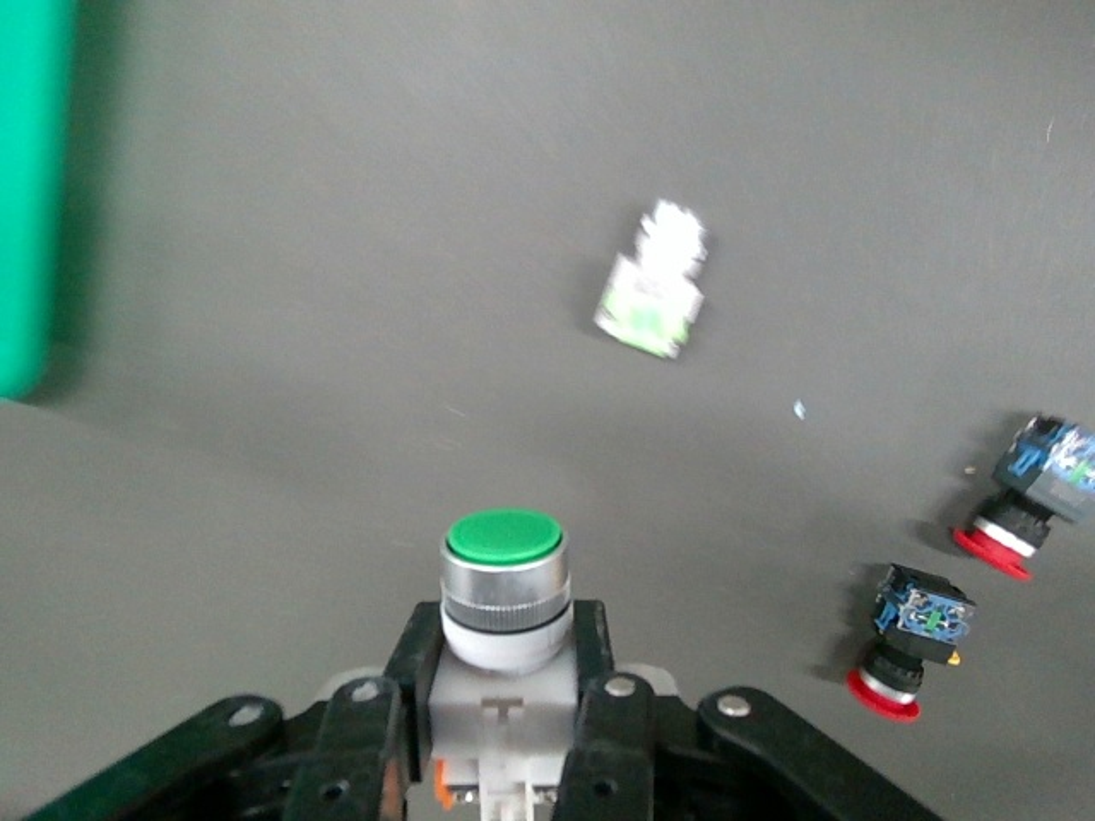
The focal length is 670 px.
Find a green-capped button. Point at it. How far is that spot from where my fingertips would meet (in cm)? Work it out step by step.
Where the fingertips would meet: pixel (511, 668), depth ≈ 16.4 cm
Green-capped button: pixel (500, 537), depth ≈ 13.7 cm
Ahead = object depth - fingertip depth = 13.7 - 16.4 = -2.7 cm
Right of the fingertips ≈ 0.0 cm
Down from the fingertips ≈ -3.7 cm
Distance = √(ahead² + right² + down²) = √((-2.7)² + 0.0² + (-3.7)²) = 4.6 cm
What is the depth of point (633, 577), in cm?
37.2
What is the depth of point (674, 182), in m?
0.311
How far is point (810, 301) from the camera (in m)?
0.322
